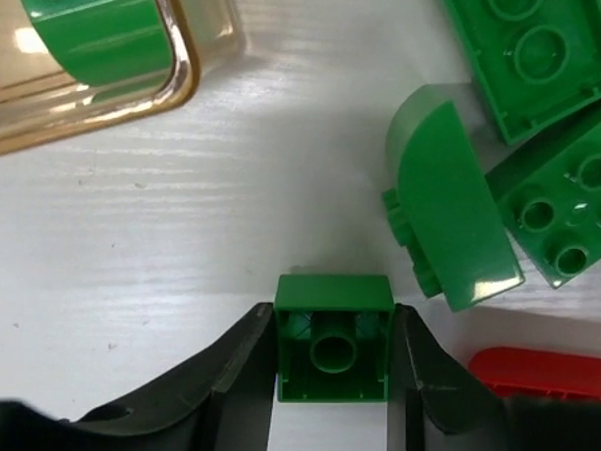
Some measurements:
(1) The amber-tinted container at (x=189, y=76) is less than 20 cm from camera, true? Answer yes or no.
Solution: Yes.
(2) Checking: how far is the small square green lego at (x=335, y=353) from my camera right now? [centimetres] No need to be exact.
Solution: The small square green lego at (x=335, y=353) sits about 14 cm away.
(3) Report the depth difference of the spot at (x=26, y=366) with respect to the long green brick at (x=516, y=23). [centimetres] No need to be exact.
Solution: 5 cm behind.
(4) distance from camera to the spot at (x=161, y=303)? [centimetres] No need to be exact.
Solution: Maybe 16 cm.
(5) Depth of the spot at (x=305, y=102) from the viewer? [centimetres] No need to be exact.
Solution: It's 14 cm away.
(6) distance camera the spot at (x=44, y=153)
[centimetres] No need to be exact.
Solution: That's 15 cm.
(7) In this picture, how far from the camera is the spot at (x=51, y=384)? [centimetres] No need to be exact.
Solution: Estimated at 18 cm.
